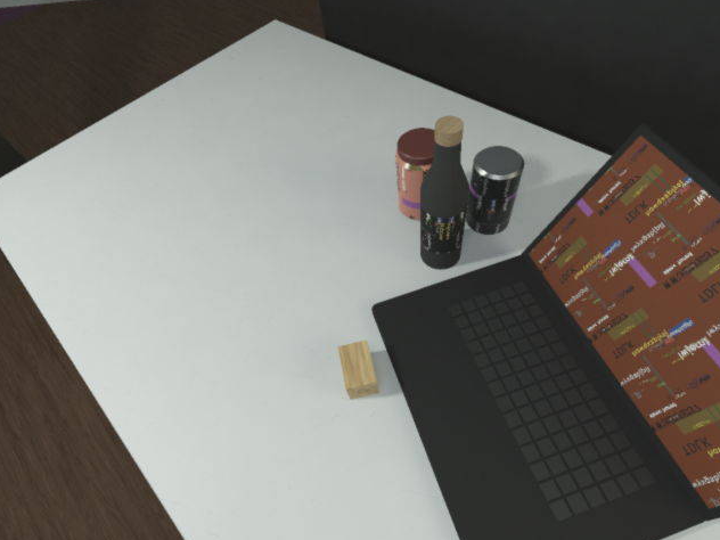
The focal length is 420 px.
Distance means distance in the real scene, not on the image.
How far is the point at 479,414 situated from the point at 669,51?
0.682 metres

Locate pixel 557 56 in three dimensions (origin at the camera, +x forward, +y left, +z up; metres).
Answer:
(0.832, -0.392, 0.423)

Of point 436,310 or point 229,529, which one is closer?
point 229,529

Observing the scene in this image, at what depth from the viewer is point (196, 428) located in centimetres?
52.8

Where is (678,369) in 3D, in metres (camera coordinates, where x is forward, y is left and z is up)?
(0.429, -0.325, -0.102)

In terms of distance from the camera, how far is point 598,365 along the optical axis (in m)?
0.503

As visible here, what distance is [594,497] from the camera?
428 mm

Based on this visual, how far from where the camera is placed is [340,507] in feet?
1.511

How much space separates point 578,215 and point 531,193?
16.7 centimetres

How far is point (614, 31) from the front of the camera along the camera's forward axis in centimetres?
73.4

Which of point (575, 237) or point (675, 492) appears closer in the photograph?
point (675, 492)

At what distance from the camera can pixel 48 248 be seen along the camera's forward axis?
74.0 cm

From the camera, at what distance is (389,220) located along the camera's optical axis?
2.248ft

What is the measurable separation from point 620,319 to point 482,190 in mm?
230

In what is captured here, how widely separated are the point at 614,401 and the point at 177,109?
98.1cm

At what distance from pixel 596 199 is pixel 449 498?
38.2cm

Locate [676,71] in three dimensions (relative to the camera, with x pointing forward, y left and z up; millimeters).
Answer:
(709, -533, 335)

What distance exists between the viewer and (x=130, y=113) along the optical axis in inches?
37.59

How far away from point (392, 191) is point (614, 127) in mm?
496

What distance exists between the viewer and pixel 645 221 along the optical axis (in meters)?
0.457
